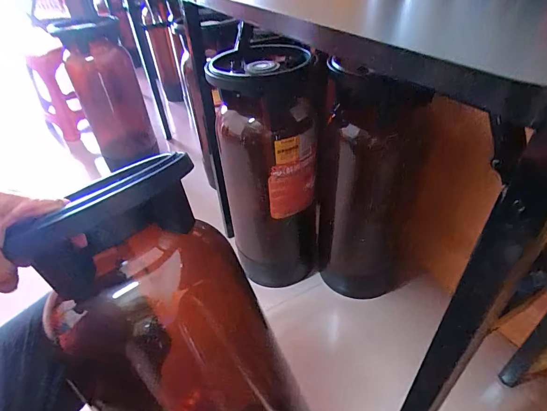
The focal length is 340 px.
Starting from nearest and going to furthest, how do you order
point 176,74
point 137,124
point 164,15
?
point 137,124 < point 164,15 < point 176,74

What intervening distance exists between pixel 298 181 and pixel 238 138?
0.170 metres

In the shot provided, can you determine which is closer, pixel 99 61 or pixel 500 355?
pixel 500 355

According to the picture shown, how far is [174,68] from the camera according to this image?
1997mm

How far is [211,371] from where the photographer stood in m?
0.423

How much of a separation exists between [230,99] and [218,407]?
1.830ft

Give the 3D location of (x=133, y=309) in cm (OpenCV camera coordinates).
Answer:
(-14.9, 11.1, 36.5)

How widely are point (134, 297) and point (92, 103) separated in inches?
48.89

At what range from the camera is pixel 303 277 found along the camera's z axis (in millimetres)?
1001

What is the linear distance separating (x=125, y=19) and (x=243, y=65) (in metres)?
1.493

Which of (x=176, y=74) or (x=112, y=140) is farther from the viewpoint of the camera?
(x=176, y=74)

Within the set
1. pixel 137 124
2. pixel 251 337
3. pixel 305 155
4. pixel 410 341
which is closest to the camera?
pixel 251 337

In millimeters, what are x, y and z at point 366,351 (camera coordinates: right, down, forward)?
(244, 381, 893)

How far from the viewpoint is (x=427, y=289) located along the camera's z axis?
878 millimetres

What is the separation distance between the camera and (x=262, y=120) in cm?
72.9

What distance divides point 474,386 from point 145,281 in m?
0.826

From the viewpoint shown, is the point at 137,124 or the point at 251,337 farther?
the point at 137,124

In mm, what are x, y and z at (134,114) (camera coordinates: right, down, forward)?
(-585, -382, 1442)

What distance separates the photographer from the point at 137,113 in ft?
4.762

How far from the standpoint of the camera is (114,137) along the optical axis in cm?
139.4

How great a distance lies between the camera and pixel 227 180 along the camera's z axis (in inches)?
35.87

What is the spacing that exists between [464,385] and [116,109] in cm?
147.8

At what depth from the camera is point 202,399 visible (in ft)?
1.379
